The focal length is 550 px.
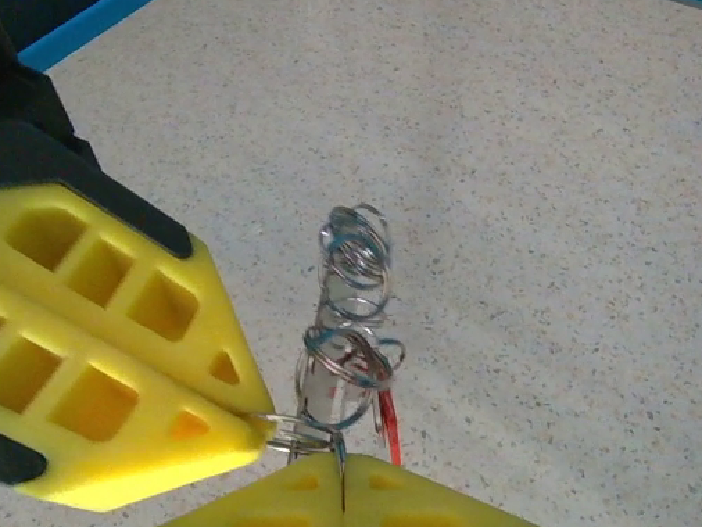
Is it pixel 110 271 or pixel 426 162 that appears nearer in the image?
pixel 110 271

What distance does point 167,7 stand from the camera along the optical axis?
59.3cm

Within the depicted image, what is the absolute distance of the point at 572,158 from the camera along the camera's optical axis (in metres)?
0.405

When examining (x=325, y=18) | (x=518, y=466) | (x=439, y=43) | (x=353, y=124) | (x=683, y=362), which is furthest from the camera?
(x=325, y=18)

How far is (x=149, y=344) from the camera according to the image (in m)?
0.091

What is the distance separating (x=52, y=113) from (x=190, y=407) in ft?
0.283

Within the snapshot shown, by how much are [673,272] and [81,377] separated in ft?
1.173

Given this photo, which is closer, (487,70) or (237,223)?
(237,223)

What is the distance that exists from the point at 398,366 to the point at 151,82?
37.6 centimetres

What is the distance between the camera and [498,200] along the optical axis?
392 millimetres

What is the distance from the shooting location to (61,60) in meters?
0.562

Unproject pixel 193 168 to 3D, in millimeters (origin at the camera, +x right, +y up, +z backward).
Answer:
(-130, 78, -447)

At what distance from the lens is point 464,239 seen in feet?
1.236

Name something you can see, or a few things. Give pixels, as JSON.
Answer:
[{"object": "keyring", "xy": [355, 269]}]

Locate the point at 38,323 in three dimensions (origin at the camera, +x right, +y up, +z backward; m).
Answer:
(-0.050, -0.010, -0.084)

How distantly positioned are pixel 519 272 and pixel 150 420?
30.6 cm

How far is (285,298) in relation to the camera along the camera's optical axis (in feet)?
1.203

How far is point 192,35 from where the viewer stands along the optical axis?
1.829 ft
